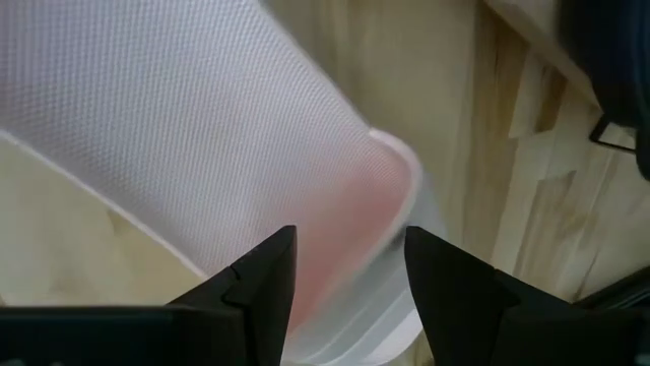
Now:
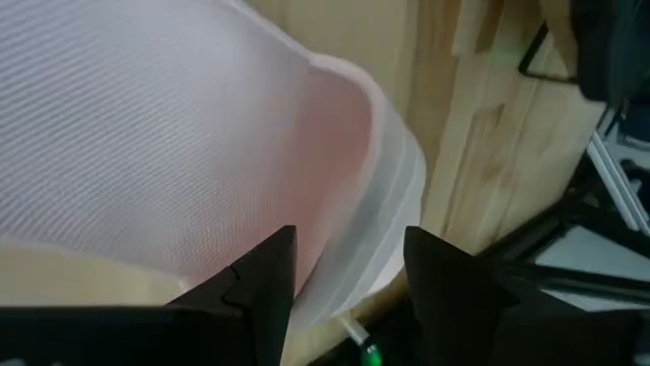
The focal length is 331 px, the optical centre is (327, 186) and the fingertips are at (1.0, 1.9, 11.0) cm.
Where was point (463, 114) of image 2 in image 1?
[526, 185]
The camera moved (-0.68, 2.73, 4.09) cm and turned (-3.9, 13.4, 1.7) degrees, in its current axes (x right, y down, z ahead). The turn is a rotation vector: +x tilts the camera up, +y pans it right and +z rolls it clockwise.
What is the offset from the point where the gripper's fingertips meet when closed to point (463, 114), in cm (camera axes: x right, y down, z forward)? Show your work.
Same point in image 1: (526, 185)
Lens distortion: small
Without the rotation = (526, 185) rotated by (3.9, -13.4, -1.7) degrees = (432, 159)
Parallax in y = 159 - 114 = 45 px
Pixels from centre = 159 - 186 = -27 px
Depth = (focal length * move down - pixels from centre * move ahead) / parallax = (331 * 2.73 - (-27) * 4.09) / 45 = (903.63 - (-110.43)) / 45 = 1014.06 / 45 = 22.5 cm
Right of the camera = (x - centre x) * depth / focal length = (463 - 327) * 22.5 / 331 = 9.2 cm
Down from the camera = (y - centre y) * depth / focal length = (114 - 186) * 22.5 / 331 = -4.9 cm
From the fingertips = (right, down, depth) - fingertips = (9.2, -4.9, 22.5) - (1.0, 1.9, 11.0) = (8.2, -6.8, 11.5) cm
Between the fingers? no
